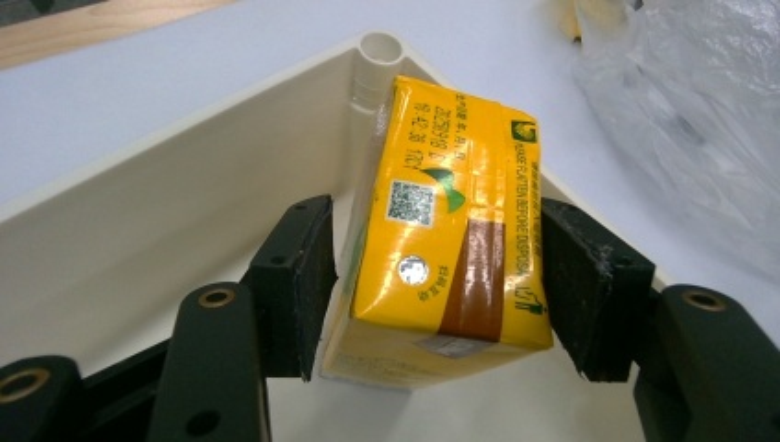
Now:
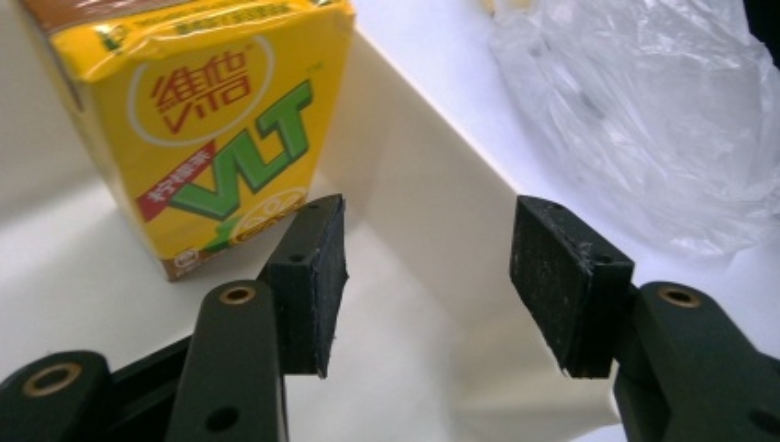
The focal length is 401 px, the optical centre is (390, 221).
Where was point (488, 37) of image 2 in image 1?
[573, 67]
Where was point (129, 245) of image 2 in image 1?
hidden
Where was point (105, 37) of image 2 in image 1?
moved
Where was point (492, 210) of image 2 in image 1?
hidden
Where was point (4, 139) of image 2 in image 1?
[171, 250]
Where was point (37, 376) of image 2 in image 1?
on the gripper
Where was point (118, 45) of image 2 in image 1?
moved
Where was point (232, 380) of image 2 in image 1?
on the gripper
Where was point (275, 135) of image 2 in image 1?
moved
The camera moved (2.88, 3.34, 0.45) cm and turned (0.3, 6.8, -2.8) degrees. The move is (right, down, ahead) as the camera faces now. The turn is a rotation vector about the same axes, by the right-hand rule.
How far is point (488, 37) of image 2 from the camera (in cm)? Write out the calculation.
Same point in image 1: (573, 67)
Lens distortion: small
Corrected for the turn = (573, 67) rotated by (-0.3, -6.8, 2.8) degrees = (525, 84)
Disparity in y = 84 - 37 = 47 px
Pixels from centre = 84 - 221 = -137 px
Depth = (focal length * move down - pixels from centre * move ahead) / disparity = (401 * 3.34 - (-137) * 0.45) / 47 = (1339.34 - (-61.65)) / 47 = 1400.99 / 47 = 29.8 cm
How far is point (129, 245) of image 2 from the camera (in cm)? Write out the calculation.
Same point in image 1: hidden, so can't triangulate
Estimated depth: about 15.6 cm
